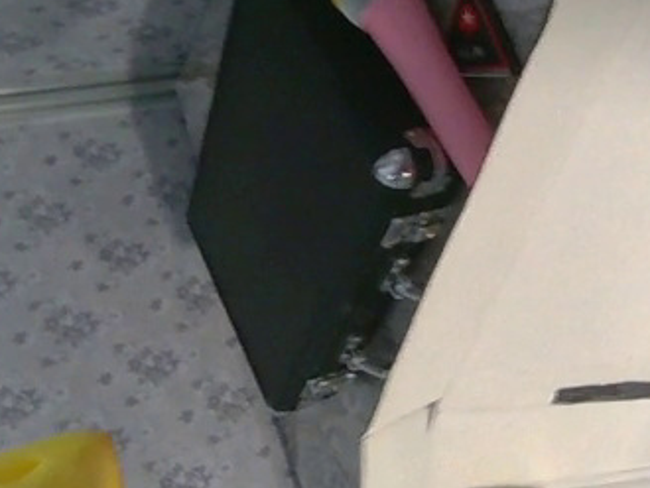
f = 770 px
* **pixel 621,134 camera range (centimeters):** 16.7
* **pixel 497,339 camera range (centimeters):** 20.0
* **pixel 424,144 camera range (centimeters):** 39.3
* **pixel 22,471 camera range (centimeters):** 8.5
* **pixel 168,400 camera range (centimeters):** 78.4
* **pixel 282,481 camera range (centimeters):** 80.0
